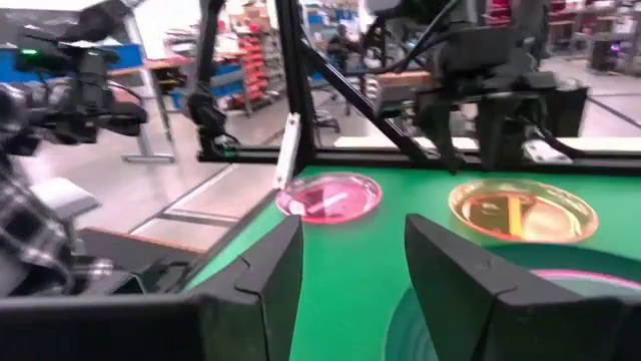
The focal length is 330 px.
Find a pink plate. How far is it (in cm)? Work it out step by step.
Location: (333, 199)
Edge pixels: (279, 207), (380, 190)
Size in pixels = √((380 − 279)² + (207 − 190)²) = 102 px
Real size ≈ 15.3 cm
Distance = focal length × real size / size in pixels = 330 × 15.3 / 102 = 49.5 cm
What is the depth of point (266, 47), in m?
4.77
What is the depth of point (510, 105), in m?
0.33
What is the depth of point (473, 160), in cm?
53.3
